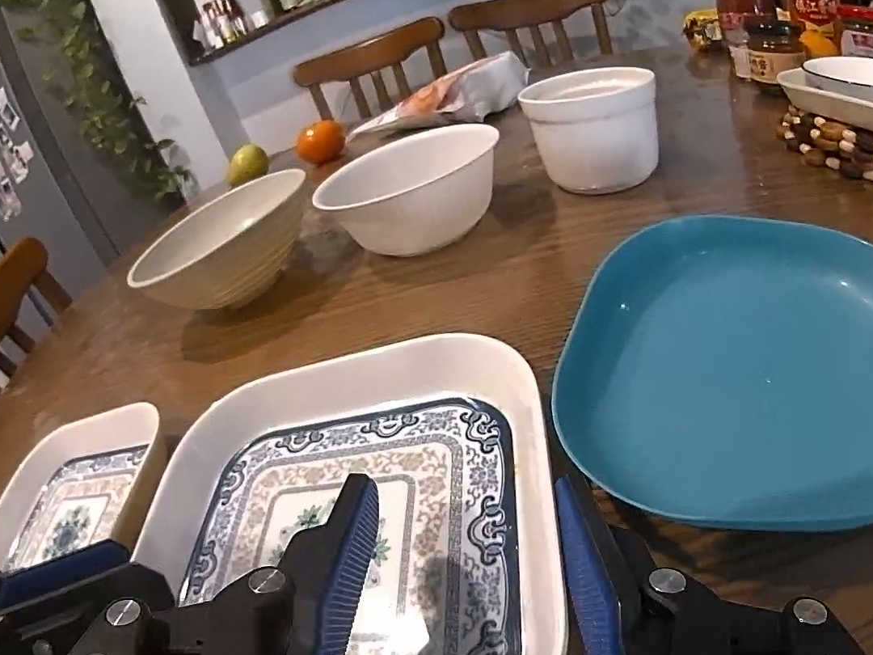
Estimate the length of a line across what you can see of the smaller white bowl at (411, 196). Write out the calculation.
Physical size ≈ 8.7 cm
Opposite edges: (339, 223), (493, 167)
Apparent size = √((493 - 339)² + (223 - 167)²) = 164 px
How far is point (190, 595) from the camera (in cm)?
14.2
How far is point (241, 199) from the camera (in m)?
0.346
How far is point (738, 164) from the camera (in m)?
0.262
